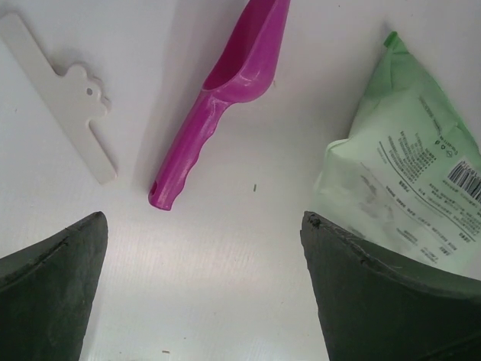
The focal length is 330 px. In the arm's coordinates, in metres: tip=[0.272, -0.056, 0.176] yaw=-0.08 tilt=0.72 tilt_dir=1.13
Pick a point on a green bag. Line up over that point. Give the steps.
Green bag: pixel (404, 192)
Going straight down, the gripper lands at: (153, 160)
Error right in the image ≈ 0.256 m
Error up in the image ≈ -0.041 m
Image right, in the arm's axes = (cos(yaw), sin(yaw)) = (cos(-0.08), sin(-0.08)) = (0.997, -0.080)
Image up, in the arm's axes = (-sin(yaw), cos(yaw)) = (0.080, 0.997)
Move = error right × image right + error up × image up = 0.256 × (0.997, -0.080) + (-0.041) × (0.080, 0.997) = (0.252, -0.061) m
Target = tip + move = (0.272, -0.056) + (0.252, -0.061) = (0.524, -0.117) m
Length of the move = √(0.252² + (-0.061)²) = 0.259 m
Lined up to begin with (within 0.02 m)? 0.259 ≥ 0.02, so no
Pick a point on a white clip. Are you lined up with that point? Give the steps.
White clip: pixel (69, 92)
Going straight down, the gripper lands at: (153, 160)
Error right in the image ≈ -0.067 m
Error up in the image ≈ 0.061 m
Image right, in the arm's axes = (cos(yaw), sin(yaw)) = (cos(-0.08), sin(-0.08)) = (0.997, -0.080)
Image up, in the arm's axes = (-sin(yaw), cos(yaw)) = (0.080, 0.997)
Move = error right × image right + error up × image up = -0.067 × (0.997, -0.080) + 0.061 × (0.080, 0.997) = (-0.062, 0.066) m
Target = tip + move = (0.272, -0.056) + (-0.062, 0.066) = (0.210, 0.010) m
Length of the move = √((-0.062)² + 0.066²) = 0.091 m
Lined up (within 0.02 m)? 0.091 ≥ 0.02, so no
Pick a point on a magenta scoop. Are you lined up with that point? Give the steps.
Magenta scoop: pixel (240, 78)
Going straight down, the gripper lands at: (153, 160)
Error right in the image ≈ 0.065 m
Error up in the image ≈ 0.070 m
Image right, in the arm's axes = (cos(yaw), sin(yaw)) = (cos(-0.08), sin(-0.08)) = (0.997, -0.080)
Image up, in the arm's axes = (-sin(yaw), cos(yaw)) = (0.080, 0.997)
Move = error right × image right + error up × image up = 0.065 × (0.997, -0.080) + 0.070 × (0.080, 0.997) = (0.070, 0.065) m
Target = tip + move = (0.272, -0.056) + (0.070, 0.065) = (0.342, 0.009) m
Length of the move = √(0.070² + 0.065²) = 0.096 m
Lined up (within 0.02 m)? 0.096 ≥ 0.02, so no
